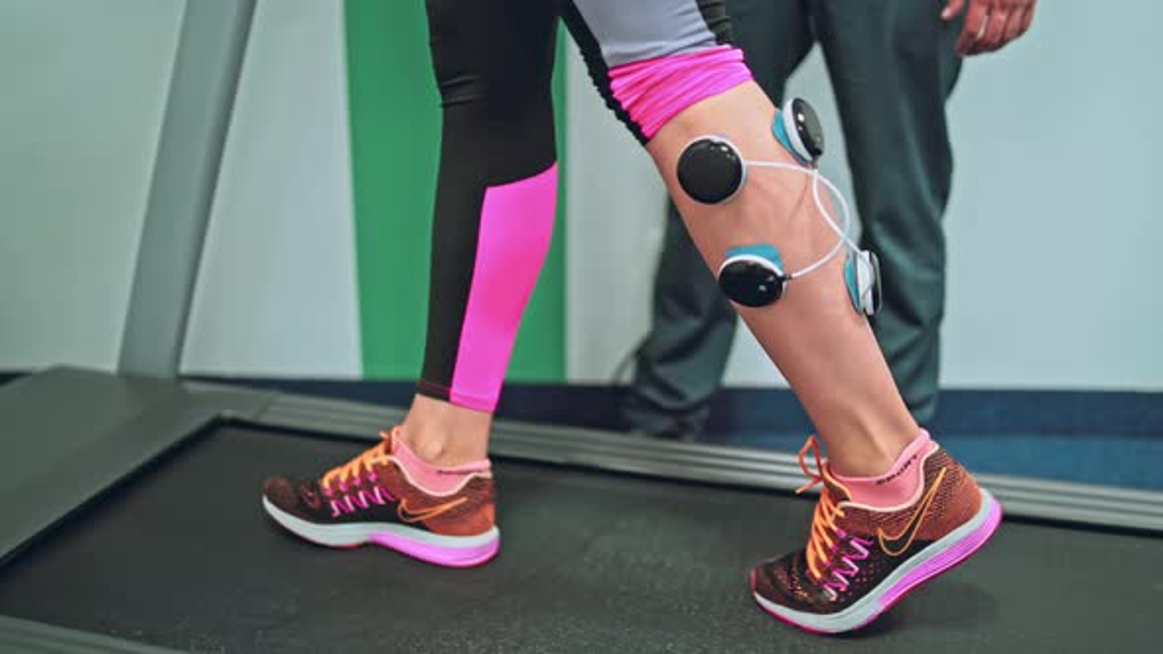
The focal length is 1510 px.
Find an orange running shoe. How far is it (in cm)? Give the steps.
Location: (874, 546)
Endpoints: (759, 605), (986, 491)
Size in the image = √((986 - 759)² + (605 - 491)²) = 254 px
True size ≈ 25.1 cm
Depth = focal length · true size / size in the image = 1510 · 25.1 / 254 = 149.2 cm
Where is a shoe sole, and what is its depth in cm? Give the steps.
Location: (899, 576)
Endpoints: (793, 625), (1000, 523)
Size in the image = √((1000 - 793)² + (625 - 523)²) = 231 px
True size ≈ 22.9 cm
Depth = focal length · true size / size in the image = 1510 · 22.9 / 231 = 149.7 cm
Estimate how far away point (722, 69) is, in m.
1.40
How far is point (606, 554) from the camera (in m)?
1.72
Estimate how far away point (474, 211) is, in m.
1.57
